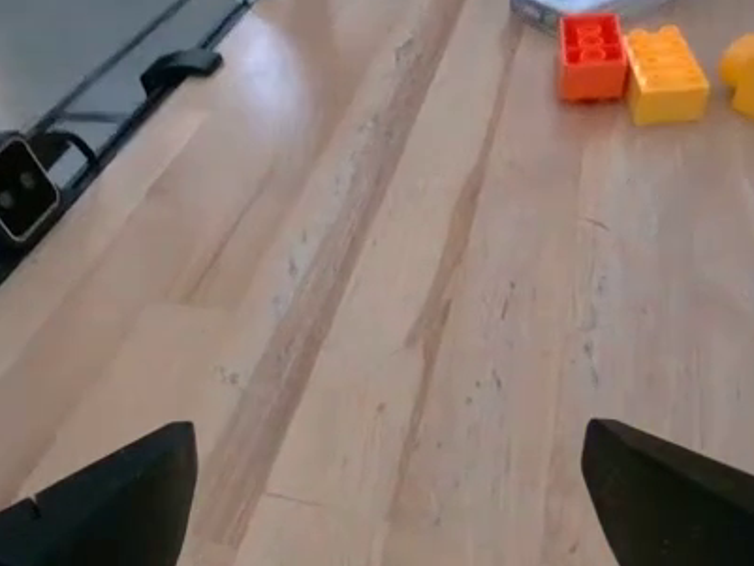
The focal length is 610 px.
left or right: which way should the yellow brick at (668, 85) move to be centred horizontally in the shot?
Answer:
left
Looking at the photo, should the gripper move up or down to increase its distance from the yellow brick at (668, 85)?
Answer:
down
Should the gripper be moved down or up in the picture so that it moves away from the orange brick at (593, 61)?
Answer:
down
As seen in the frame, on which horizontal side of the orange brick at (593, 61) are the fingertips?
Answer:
left
